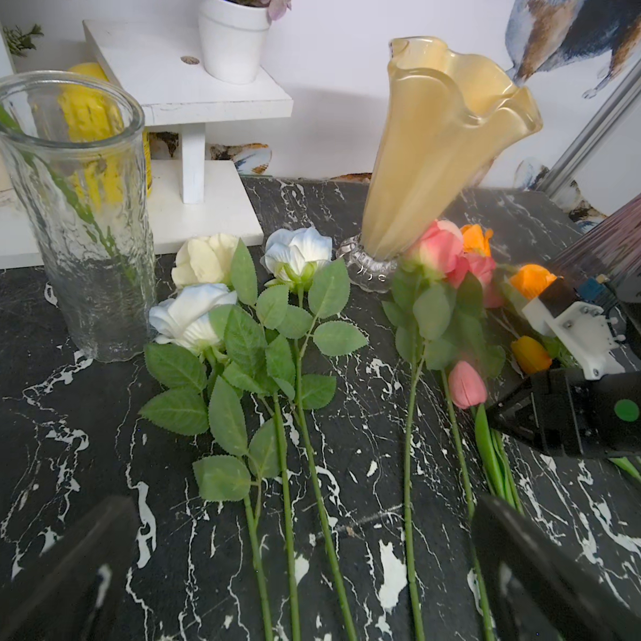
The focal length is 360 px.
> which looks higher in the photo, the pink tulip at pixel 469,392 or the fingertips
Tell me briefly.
The pink tulip at pixel 469,392 is higher in the photo.
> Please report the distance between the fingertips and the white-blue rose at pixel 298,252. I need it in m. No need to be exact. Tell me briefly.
0.31 metres from the fingertips.
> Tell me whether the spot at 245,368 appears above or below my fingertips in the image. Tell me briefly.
In the image, the spot at 245,368 is above the fingertips.
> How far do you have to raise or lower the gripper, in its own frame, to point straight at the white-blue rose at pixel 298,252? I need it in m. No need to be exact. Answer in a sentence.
Move 0.03 metres down.
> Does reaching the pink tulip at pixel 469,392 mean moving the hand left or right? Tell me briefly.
Right, no doubt.
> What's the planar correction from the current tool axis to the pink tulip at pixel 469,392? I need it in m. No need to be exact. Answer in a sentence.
Go 0.16 metres right and 0.14 metres down.
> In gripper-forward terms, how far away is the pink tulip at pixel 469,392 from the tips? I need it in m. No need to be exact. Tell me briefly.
Roughly 0.22 metres.
